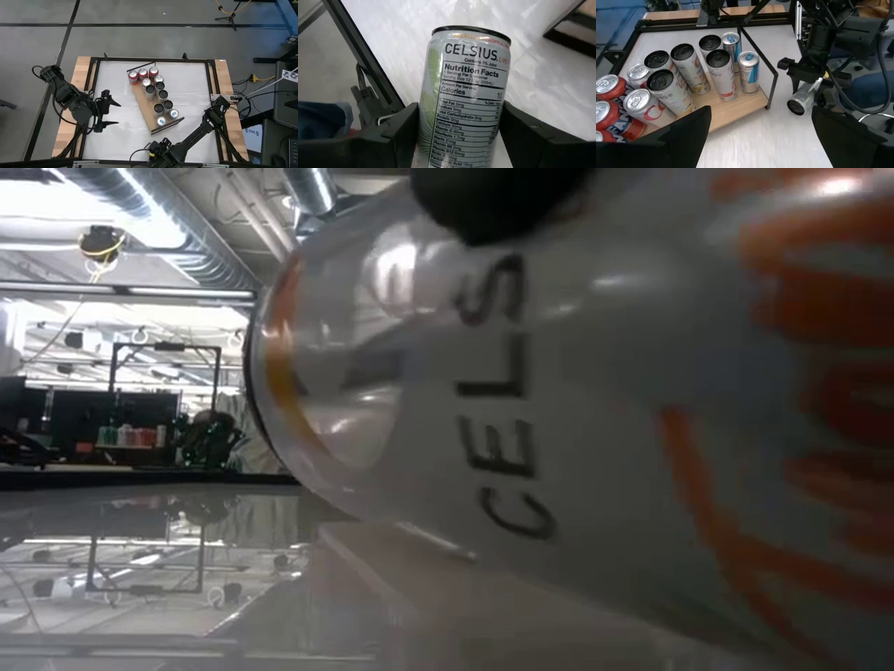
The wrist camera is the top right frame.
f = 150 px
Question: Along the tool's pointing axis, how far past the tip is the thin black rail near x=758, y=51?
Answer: 27.5 centimeters along the approach axis.

